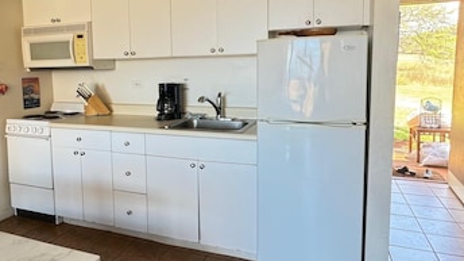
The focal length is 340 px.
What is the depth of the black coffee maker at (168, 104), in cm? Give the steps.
Opposite edges: (169, 82), (169, 120)
Real span ≈ 32.7 cm
Apparent span = 120 - 82 = 38 px
Depth = focal length × real span / apparent span = 340 × 32.7 / 38 = 292.6 cm
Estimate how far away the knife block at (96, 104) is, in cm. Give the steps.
Opposite edges: (84, 111), (111, 111)
Real span ≈ 25.5 cm
Apparent span = 111 - 84 = 27 px
Depth = focal length × real span / apparent span = 340 × 25.5 / 27 = 321.1 cm
